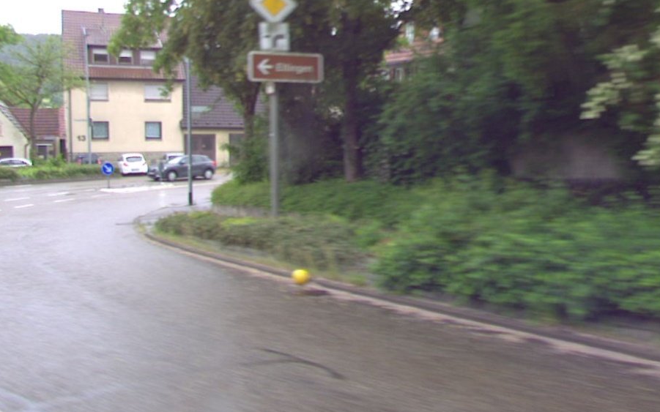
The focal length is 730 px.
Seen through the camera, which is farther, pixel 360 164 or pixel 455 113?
pixel 360 164

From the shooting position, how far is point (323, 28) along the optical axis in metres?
16.0

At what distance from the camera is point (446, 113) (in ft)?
37.3

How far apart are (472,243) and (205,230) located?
277 inches

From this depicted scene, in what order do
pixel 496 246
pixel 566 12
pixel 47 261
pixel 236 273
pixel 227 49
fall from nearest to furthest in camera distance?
pixel 496 246, pixel 566 12, pixel 236 273, pixel 47 261, pixel 227 49

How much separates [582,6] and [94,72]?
170 feet

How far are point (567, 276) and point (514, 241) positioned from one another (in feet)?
2.62

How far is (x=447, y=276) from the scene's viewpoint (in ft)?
25.2

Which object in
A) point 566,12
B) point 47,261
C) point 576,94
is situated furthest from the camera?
point 47,261

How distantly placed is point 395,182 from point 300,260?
18.8ft

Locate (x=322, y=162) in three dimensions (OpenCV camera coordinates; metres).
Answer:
(-0.16, -1.13, 19.29)

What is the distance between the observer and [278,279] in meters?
10.1

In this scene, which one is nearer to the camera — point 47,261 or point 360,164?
point 47,261

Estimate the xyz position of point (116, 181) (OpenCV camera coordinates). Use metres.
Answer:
(-12.90, -1.47, 46.11)

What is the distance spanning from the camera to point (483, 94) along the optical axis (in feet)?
34.4

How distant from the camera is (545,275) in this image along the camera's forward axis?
640cm

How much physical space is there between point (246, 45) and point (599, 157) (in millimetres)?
7894

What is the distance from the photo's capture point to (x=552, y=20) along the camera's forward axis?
27.4 ft

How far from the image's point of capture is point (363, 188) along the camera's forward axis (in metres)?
15.3

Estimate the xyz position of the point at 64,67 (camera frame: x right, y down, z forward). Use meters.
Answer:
(-15.68, -8.05, 44.99)

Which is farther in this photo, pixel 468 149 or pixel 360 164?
pixel 360 164

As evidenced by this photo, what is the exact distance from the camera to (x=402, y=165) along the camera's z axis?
15.3 m

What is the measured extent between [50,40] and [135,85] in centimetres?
1215
